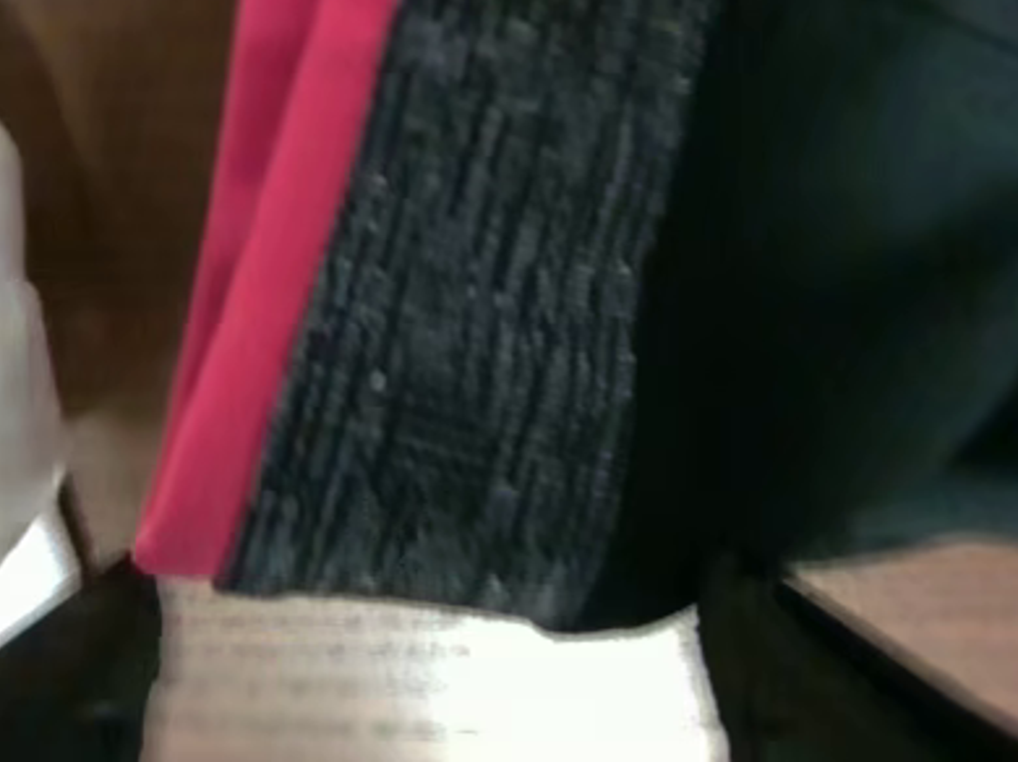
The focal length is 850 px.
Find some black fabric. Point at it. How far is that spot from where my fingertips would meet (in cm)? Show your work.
Where the fingertips would meet: at (425, 592), depth ≈ 9.5 cm
Black fabric: at (507, 66), depth ≈ 8.9 cm
Forward = object depth - fingertip depth = 8.9 - 9.5 = -0.6 cm
Right of the fingertips ≈ 0.9 cm
Down from the fingertips ≈ -5.7 cm
Total distance = √(forward² + right² + down²) = √((-0.6)² + 0.9² + (-5.7)²) = 5.8 cm
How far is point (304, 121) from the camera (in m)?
0.086
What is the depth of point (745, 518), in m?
0.107
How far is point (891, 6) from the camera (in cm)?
9.7
